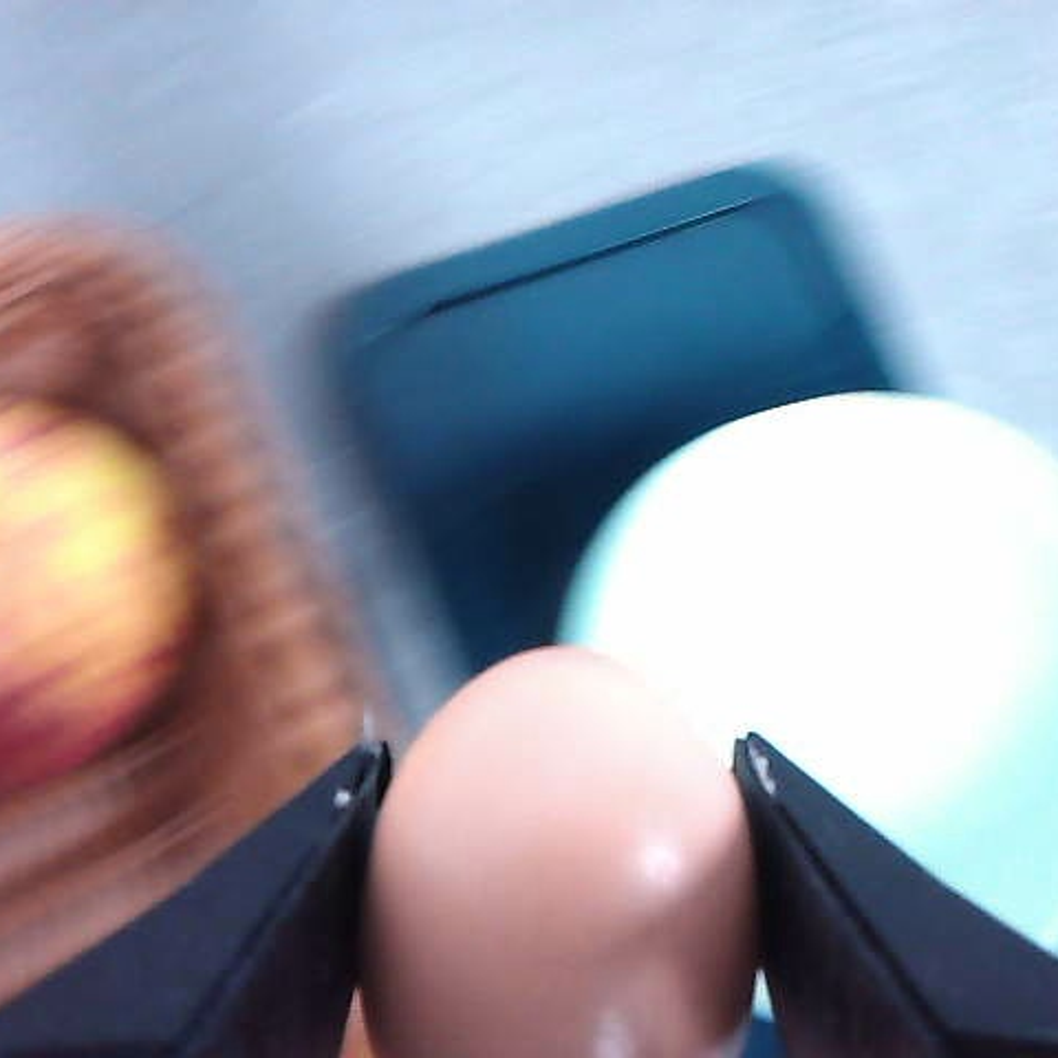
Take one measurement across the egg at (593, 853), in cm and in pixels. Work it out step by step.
Physical span ≈ 3.9 cm
Opposite edges: (373, 853), (750, 853)
Apparent span = 750 - 373 = 377 px
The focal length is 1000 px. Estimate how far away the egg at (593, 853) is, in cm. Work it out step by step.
Distance = focal length × physical span / apparent span = 1000 × 3.9 / 377 = 10.3 cm
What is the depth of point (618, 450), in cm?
29.1
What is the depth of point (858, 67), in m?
0.346
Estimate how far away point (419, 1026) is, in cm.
9.6
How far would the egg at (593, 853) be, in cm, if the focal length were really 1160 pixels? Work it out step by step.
Distance = focal length × physical span / apparent span = 1160 × 3.9 / 377 = 12.0 cm
